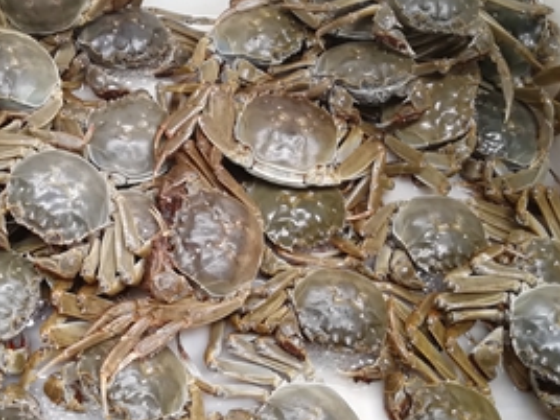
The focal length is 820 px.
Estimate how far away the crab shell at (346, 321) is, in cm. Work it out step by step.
Edge pixels: (350, 269), (350, 371)
Physical size ≈ 6.6 cm
Size in pixels = 371 - 269 = 102 px
Distance from the camera = focal length · physical size / size in pixels = 820 · 6.6 / 102 = 53.1 cm
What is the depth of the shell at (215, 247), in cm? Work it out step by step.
Edge pixels: (215, 188), (215, 298)
Physical size ≈ 7.0 cm
Size in pixels = 298 - 188 = 110 px
Distance from the camera = focal length · physical size / size in pixels = 820 · 7.0 / 110 = 52.2 cm
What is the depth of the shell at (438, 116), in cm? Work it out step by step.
Edge pixels: (474, 65), (418, 149)
Physical size ≈ 7.2 cm
Size in pixels = √((474 - 418)² + (149 - 65)²) = 101 px
Distance from the camera = focal length · physical size / size in pixels = 820 · 7.2 / 101 = 58.5 cm
